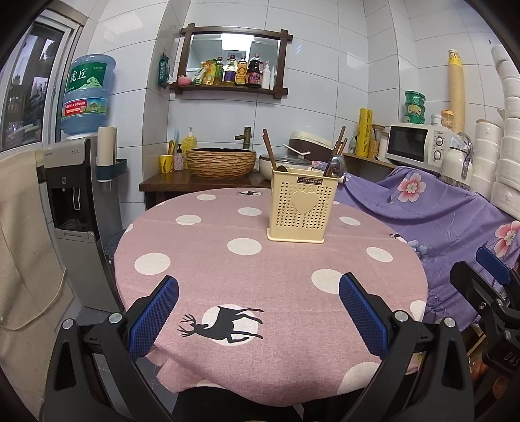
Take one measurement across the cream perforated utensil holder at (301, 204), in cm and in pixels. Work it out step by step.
Physical size ≈ 13.2 cm
Opposite edges: (271, 203), (331, 209)
Apparent size = √((331 − 271)² + (209 − 203)²) = 60 px
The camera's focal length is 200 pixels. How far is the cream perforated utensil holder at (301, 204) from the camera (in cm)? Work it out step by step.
Depth = focal length × physical size / apparent size = 200 × 13.2 / 60 = 44.0 cm
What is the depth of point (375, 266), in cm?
36.3
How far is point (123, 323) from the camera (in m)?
0.06
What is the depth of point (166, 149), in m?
1.19
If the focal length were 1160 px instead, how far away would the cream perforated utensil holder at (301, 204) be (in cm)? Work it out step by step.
Depth = focal length × physical size / apparent size = 1160 × 13.2 / 60 = 255.2 cm
